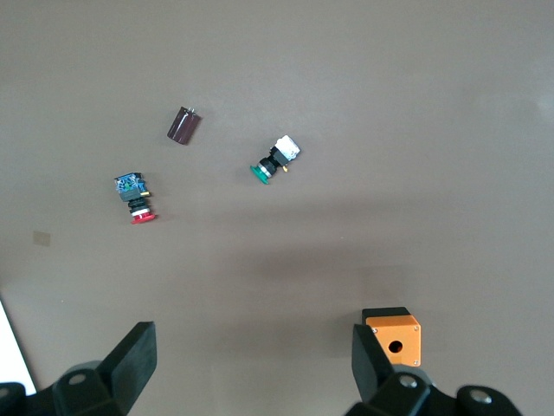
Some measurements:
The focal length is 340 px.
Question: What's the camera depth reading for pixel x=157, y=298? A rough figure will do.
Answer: about 58 centimeters

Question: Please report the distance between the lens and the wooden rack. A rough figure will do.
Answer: not in this picture

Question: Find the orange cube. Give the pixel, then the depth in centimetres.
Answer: x=394, y=338, 52 centimeters

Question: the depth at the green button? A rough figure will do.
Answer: about 52 centimeters

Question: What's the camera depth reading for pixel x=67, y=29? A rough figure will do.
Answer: about 51 centimeters

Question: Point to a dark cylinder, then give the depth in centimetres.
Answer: x=183, y=126, 51 centimeters

